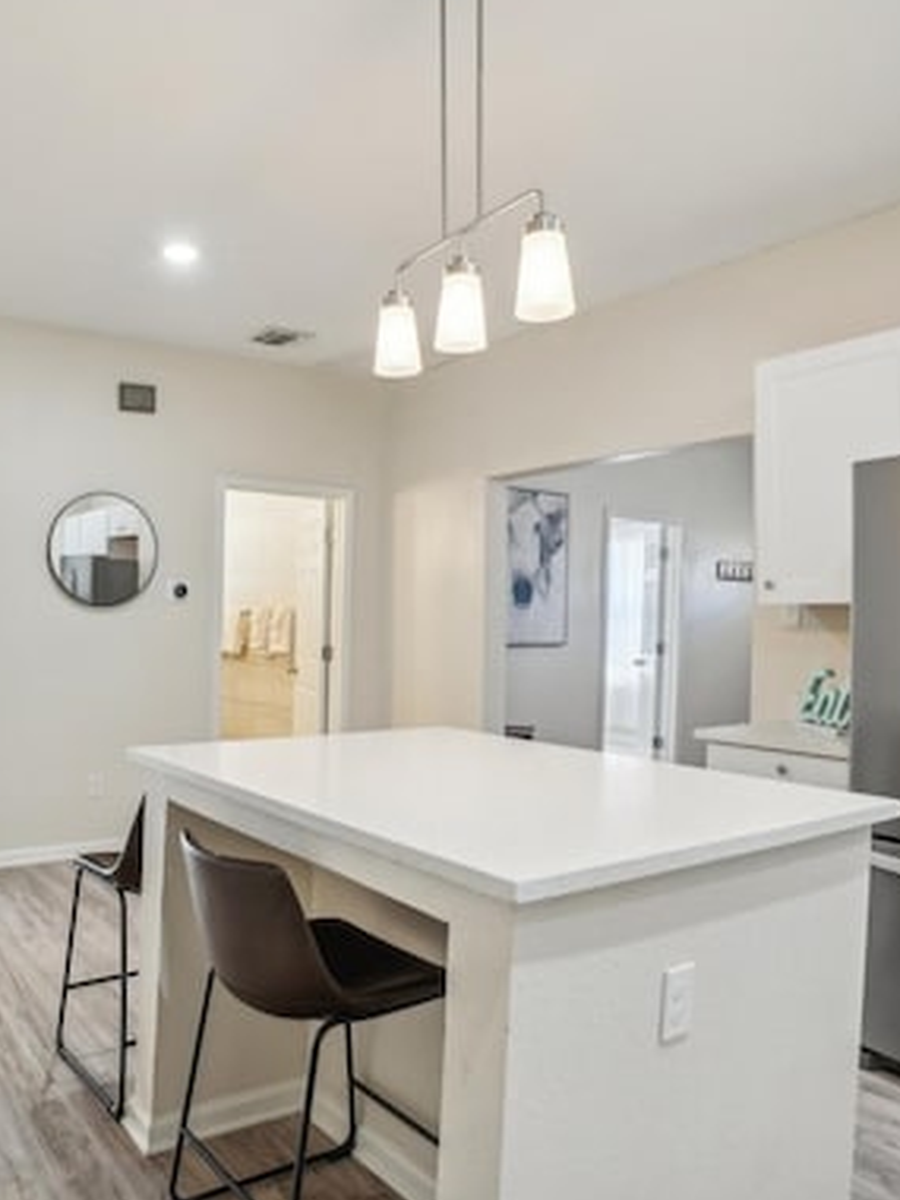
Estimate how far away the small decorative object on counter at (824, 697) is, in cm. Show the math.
Edge pixels: (825, 667), (826, 730)
Actual size ≈ 22.5 cm
Apparent size = sqrt((826 - 825)^2 + (730 - 667)^2) = 63 px
Focal length ≈ 980 px
Distance = focal length * actual size / apparent size = 980 * 22.5 / 63 = 350.0 cm
